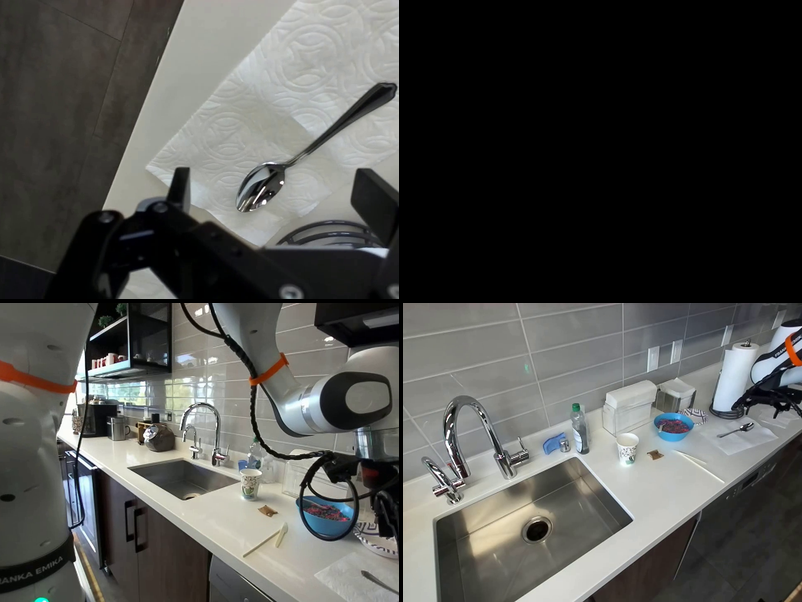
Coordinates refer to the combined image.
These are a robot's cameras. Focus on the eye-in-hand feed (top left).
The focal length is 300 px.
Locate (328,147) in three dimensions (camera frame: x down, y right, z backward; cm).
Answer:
(-0.2, 12.8, -30.0)

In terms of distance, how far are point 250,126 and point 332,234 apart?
6.70 inches

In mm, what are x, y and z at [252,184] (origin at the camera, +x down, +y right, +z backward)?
(37, 58, -326)

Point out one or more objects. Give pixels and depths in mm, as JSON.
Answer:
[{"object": "white paper towel sheet", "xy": [231, 128], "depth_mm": 300}, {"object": "dark grey metal spoon", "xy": [262, 187], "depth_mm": 325}]

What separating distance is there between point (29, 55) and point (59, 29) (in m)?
0.175

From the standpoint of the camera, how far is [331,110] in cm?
27.7

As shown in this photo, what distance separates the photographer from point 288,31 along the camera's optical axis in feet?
0.804

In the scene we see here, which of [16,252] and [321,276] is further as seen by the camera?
[16,252]

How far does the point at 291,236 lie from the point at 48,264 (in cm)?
196.5

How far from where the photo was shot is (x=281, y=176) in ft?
1.050

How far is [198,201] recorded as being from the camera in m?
0.353

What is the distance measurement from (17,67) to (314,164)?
1276mm

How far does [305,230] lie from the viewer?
1.212 feet

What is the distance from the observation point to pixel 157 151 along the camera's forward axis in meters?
0.328

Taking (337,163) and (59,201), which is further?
(59,201)

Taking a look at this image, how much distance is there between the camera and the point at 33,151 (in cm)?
144.6

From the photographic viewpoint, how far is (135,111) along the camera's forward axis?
128.9cm
